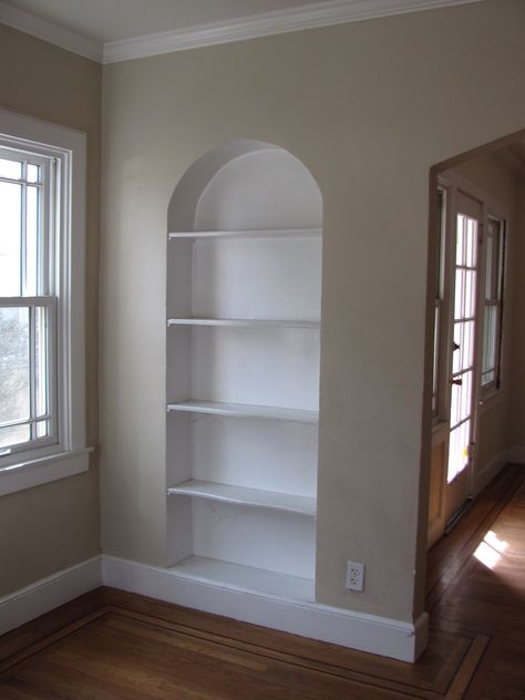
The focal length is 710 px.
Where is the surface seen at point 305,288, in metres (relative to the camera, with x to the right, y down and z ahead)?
(0.21, -0.30, 3.42)

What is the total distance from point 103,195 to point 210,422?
51.0 inches

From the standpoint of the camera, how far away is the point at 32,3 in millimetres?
2986

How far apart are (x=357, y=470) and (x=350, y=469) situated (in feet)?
0.10

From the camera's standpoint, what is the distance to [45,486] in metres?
3.40

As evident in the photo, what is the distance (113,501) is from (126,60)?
2.24m

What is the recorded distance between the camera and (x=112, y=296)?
12.0ft

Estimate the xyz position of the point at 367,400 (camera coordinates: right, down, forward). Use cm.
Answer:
(45, 22, 306)

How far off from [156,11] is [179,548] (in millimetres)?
2574

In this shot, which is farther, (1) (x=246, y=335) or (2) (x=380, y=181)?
(1) (x=246, y=335)

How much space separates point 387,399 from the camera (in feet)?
9.92

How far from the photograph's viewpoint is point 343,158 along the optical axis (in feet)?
10.0

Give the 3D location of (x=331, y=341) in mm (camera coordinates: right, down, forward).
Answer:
(304, -37, 3121)

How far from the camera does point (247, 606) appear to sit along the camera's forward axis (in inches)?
132

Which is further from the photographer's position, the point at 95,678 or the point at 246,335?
the point at 246,335

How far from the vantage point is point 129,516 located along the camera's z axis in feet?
12.1

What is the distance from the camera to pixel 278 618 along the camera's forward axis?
3.29 metres

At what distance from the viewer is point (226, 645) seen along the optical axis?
3154 millimetres

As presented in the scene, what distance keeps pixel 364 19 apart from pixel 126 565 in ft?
9.29

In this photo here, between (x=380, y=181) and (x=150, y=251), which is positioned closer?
(x=380, y=181)

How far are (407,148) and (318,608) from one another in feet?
6.70
